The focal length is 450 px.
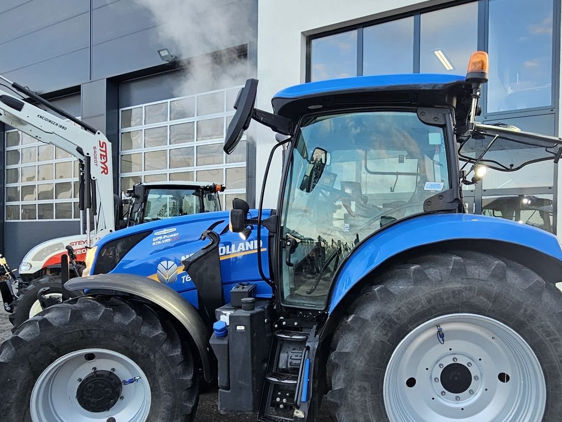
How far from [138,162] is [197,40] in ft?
11.2

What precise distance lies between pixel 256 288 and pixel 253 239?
0.33 m

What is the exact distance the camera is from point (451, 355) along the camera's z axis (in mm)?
2157

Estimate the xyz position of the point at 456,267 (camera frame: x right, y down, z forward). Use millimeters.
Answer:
(842, 271, 2055)

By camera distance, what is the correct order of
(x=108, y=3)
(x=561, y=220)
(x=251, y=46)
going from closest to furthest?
(x=561, y=220)
(x=251, y=46)
(x=108, y=3)

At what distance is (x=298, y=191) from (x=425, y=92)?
91cm

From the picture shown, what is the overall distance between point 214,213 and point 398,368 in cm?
176

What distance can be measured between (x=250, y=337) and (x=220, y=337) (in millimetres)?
191

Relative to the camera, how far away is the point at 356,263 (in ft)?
7.66

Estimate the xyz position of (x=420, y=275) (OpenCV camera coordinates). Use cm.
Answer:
(68, 31, 209)

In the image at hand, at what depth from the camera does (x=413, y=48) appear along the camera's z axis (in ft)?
22.1

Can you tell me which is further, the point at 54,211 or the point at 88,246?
the point at 54,211

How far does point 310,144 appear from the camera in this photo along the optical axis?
8.82ft

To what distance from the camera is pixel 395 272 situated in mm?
2237

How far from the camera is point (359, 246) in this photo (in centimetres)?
245

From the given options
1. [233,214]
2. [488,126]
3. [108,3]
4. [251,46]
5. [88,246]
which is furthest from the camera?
[108,3]

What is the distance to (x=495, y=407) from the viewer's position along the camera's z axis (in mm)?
2073

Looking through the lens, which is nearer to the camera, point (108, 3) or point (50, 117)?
point (50, 117)

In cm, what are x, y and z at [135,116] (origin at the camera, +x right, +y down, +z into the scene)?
(-347, -225, 1175)

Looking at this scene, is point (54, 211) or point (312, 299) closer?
point (312, 299)

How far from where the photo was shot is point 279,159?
764 centimetres

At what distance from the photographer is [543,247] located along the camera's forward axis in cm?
206

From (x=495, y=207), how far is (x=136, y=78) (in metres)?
9.20
